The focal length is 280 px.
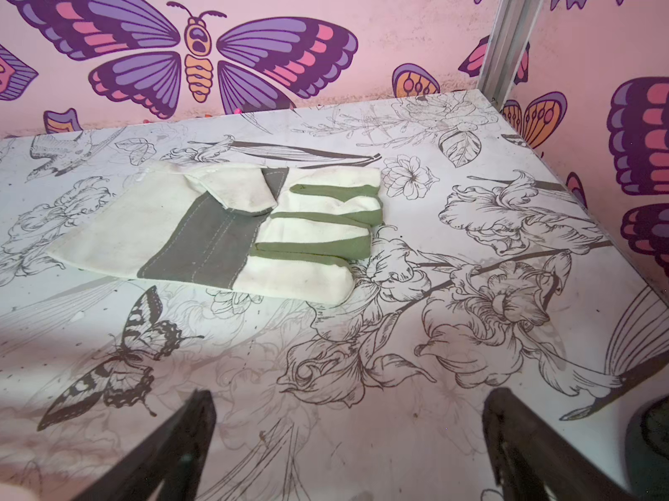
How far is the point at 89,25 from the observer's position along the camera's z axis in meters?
0.335

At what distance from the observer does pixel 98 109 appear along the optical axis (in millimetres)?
398

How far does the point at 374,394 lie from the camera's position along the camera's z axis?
0.540 ft

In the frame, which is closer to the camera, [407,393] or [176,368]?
[407,393]

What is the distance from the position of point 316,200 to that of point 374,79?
245 millimetres

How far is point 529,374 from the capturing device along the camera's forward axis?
0.162m

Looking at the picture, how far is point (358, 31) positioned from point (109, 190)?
334mm

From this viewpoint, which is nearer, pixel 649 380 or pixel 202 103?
pixel 649 380

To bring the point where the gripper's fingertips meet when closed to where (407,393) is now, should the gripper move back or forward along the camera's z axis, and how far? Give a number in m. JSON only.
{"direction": "forward", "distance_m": 0.067}

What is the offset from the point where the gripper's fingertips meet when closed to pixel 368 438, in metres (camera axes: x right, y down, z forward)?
(0.012, 0.045, 0.056)

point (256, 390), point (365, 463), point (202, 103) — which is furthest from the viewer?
point (202, 103)

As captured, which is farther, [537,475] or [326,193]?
[326,193]

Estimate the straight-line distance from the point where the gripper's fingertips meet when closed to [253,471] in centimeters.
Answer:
9.1

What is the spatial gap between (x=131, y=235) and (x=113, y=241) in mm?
13

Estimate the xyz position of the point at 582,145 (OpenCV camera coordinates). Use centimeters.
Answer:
(26.7, -10.6, 28.4)

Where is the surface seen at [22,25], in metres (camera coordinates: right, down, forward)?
(-0.348, -0.236, 0.332)

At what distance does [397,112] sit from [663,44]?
232 millimetres

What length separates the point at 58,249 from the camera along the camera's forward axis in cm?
23.9

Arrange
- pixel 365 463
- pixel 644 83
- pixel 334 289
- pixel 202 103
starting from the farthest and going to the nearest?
1. pixel 202 103
2. pixel 644 83
3. pixel 334 289
4. pixel 365 463

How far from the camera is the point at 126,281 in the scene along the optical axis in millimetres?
229

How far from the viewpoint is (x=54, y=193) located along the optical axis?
304mm

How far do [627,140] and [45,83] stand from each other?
651 millimetres

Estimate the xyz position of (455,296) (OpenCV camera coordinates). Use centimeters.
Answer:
(8.7, 3.0, 19.6)

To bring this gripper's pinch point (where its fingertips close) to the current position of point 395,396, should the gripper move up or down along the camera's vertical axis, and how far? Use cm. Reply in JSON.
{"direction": "down", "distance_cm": 3.0}

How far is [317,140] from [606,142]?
0.294 metres

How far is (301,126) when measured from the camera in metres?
0.347

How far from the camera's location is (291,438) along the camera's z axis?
0.512 ft
